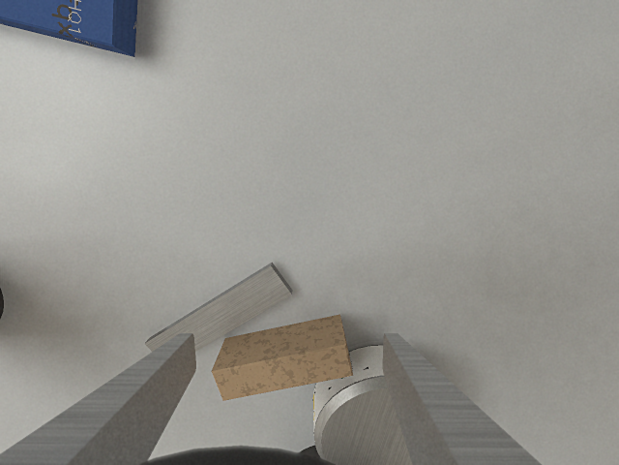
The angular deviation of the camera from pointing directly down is 17 degrees.
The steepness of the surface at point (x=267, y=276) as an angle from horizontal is 1 degree.
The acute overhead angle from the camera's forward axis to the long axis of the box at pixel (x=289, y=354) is 78 degrees.
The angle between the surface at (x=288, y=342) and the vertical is 0 degrees.
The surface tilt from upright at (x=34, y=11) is 90 degrees.
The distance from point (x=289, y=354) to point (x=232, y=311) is 4.4 centimetres.
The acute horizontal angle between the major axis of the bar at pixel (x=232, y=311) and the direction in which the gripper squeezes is 32 degrees.
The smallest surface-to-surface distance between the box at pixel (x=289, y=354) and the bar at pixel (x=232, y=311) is 0.5 centimetres.
